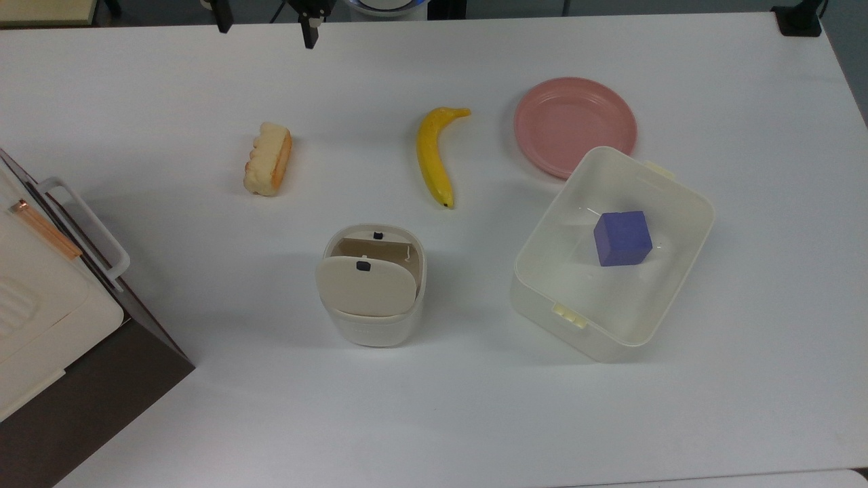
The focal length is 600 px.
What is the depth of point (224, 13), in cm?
61.1
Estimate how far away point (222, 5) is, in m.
0.603
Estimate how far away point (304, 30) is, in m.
0.592
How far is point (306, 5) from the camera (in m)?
0.570
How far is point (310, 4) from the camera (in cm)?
57.3
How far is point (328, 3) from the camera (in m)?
0.570
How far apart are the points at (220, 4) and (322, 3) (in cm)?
11.7
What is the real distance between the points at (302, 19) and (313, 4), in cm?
2.0
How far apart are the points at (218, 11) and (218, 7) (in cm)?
0.4
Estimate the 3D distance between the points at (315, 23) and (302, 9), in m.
0.022
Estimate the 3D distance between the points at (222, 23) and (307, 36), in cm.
9.2
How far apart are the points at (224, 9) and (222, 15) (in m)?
0.007
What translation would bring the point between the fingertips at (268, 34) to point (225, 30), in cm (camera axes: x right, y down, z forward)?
-4.4, -0.3, -0.2
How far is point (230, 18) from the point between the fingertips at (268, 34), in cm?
4.4
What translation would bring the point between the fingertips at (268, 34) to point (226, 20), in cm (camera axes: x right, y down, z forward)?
-4.2, -1.3, -0.5
